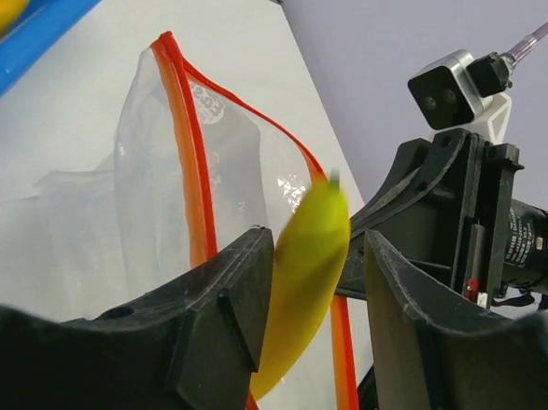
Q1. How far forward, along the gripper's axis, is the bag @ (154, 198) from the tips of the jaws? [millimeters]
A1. 140mm.

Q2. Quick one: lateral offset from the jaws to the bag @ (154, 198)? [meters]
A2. Left 0.154m.

